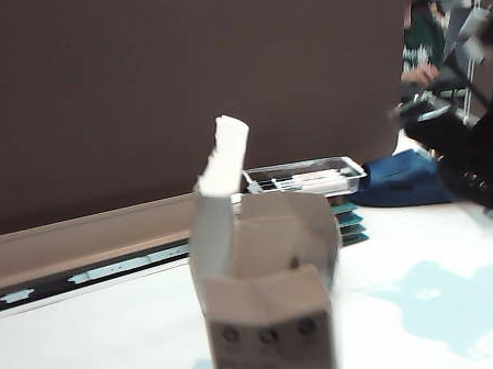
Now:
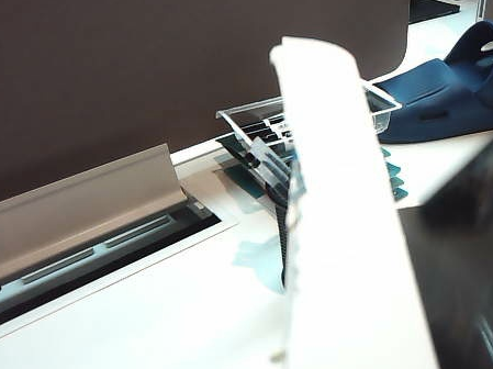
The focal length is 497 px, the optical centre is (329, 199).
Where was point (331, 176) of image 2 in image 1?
[220, 147]
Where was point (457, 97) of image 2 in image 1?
[419, 175]
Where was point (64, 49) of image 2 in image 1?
[146, 123]
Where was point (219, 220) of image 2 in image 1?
hidden
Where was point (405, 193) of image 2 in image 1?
[366, 238]
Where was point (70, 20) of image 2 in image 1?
[153, 105]
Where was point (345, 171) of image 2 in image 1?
[226, 146]
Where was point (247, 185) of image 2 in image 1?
hidden
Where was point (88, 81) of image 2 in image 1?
[158, 144]
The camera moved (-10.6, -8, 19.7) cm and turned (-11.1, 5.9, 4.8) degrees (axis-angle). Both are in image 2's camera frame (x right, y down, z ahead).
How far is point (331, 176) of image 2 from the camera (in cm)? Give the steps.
Same point in image 1: (220, 147)
Lens distortion: small
With the camera's turn undone = (220, 147) rotated by (11.1, -5.9, -4.8) degrees = (151, 56)
Disparity in x = 151 - 331 = -180 px
Pixels from centre = 151 - 329 = -178 px
Depth = (focal length * move right - pixels from centre * move ahead) / disparity = (497 * (-10.6) - (-178) * 19.7) / (-180) = (-5268.2 - (-3506.6)) / (-180) = -1761.6 / (-180) = 9.8 cm
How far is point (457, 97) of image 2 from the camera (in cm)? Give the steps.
Same point in image 1: (419, 175)
Lens distortion: small
With the camera's turn undone = (419, 175) rotated by (11.1, -5.9, -4.8) degrees = (362, 72)
Disparity in x = 362 - 457 = -95 px
Pixels from centre = 362 - 329 = 33 px
Depth = (focal length * move right - pixels from centre * move ahead) / disparity = (497 * (-10.6) - 33 * 19.7) / (-95) = (-5268.2 - 650.1) / (-95) = -5918.3 / (-95) = 62.3 cm
